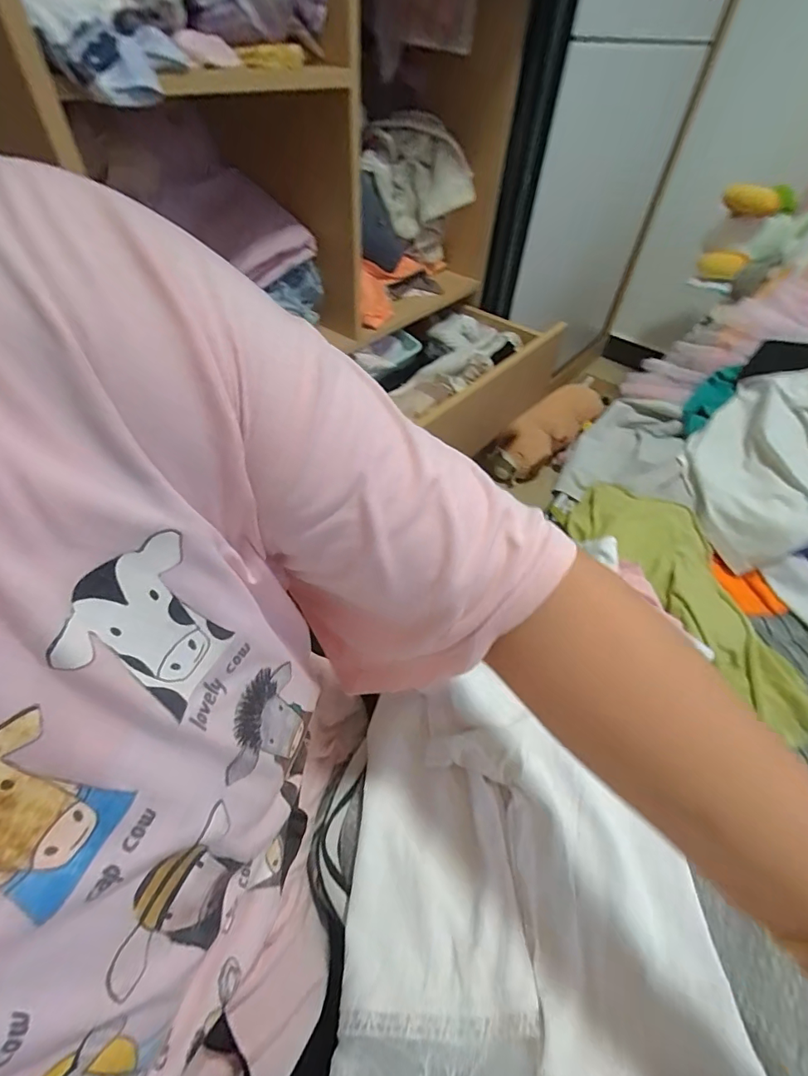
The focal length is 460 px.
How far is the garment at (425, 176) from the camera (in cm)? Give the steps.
Edges: (390, 118), (443, 219)
Real span ≈ 24.2 cm
Span in the image = √((443 − 390)² + (219 − 118)²) = 114 px
Distance = focal length × real span / span in the image = 460 × 24.2 / 114 = 97.6 cm
